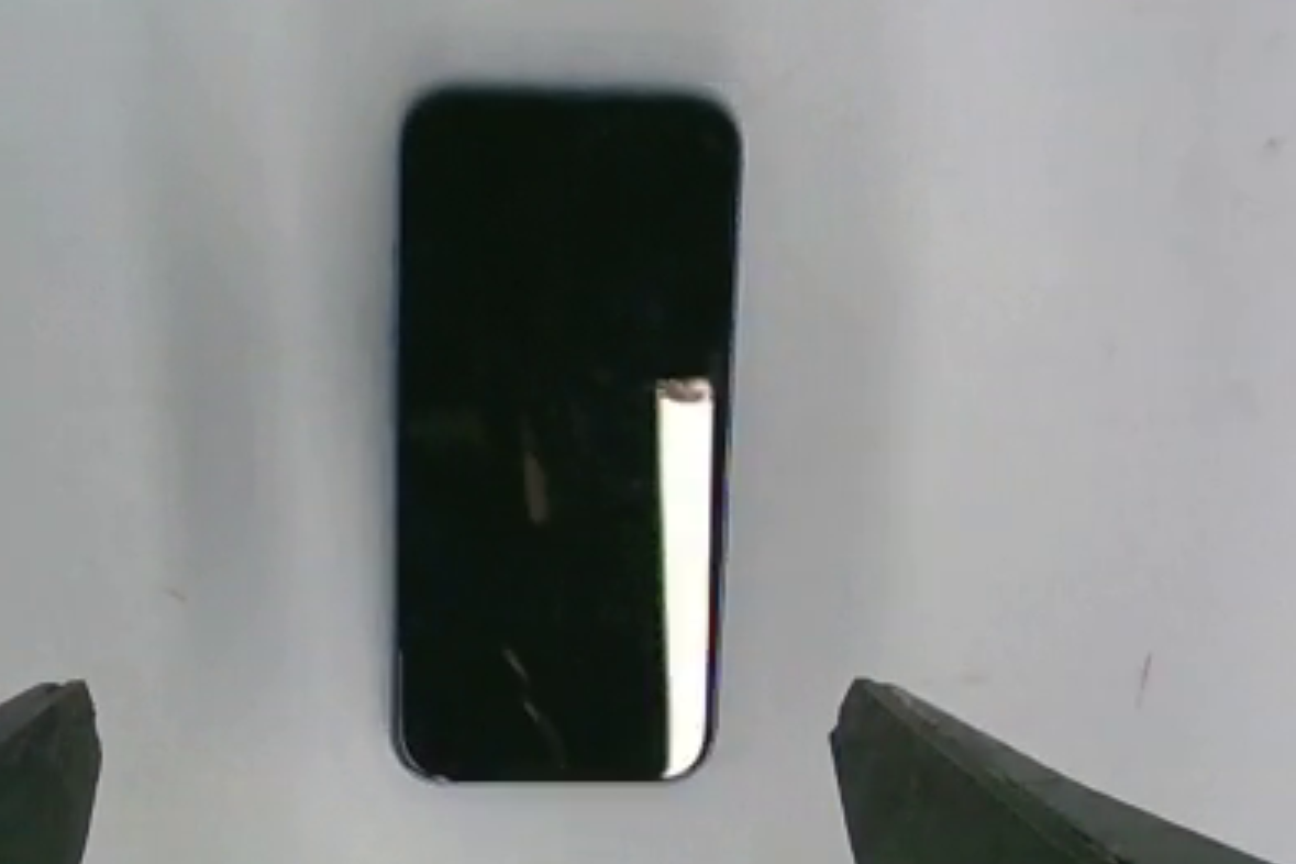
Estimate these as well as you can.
the dark phone camera range - 269 mm.
length of the dark phone - 143 mm.
